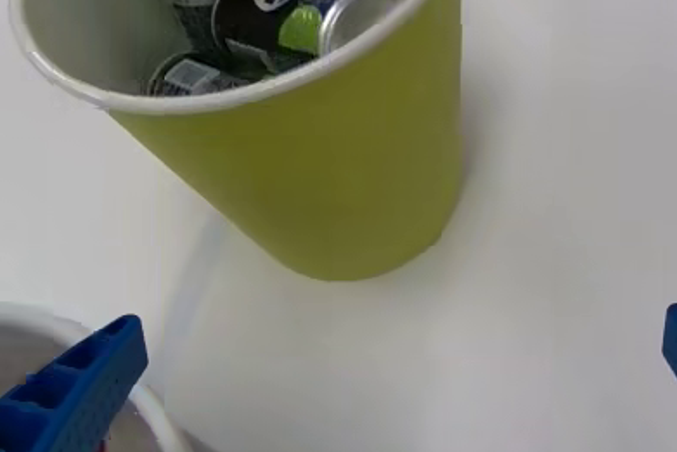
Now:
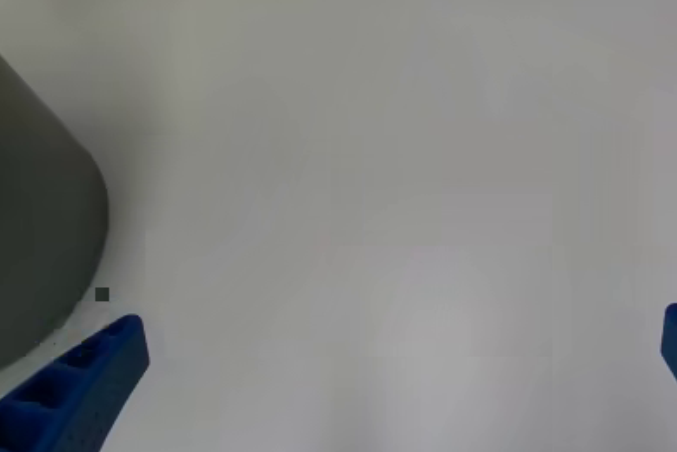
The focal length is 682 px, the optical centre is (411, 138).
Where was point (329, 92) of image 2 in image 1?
out of view
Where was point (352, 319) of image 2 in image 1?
out of view
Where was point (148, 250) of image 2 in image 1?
out of view
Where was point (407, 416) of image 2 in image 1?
out of view
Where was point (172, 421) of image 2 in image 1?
out of view
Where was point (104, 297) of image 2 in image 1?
out of view
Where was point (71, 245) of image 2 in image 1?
out of view
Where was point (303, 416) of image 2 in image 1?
out of view
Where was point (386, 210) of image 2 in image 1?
out of view
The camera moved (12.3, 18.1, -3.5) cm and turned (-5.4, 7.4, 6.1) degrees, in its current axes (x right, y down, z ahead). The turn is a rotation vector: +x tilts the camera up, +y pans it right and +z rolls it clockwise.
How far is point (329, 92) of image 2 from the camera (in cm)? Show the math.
Same point in image 1: out of view, so can't triangulate
Depth ≈ 40.6 cm
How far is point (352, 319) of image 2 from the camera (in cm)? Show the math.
Same point in image 1: out of view, so can't triangulate
Depth ≈ 34.3 cm
